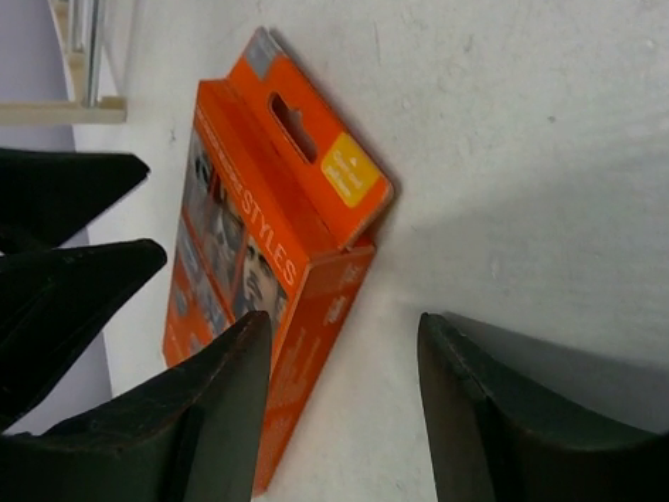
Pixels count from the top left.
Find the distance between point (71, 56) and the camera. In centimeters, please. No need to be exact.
43 centimeters
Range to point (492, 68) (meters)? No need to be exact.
0.12 meters
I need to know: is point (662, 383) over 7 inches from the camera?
nope
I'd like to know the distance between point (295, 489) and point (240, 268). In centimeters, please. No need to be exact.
11 centimeters
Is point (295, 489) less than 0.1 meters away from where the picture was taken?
nope
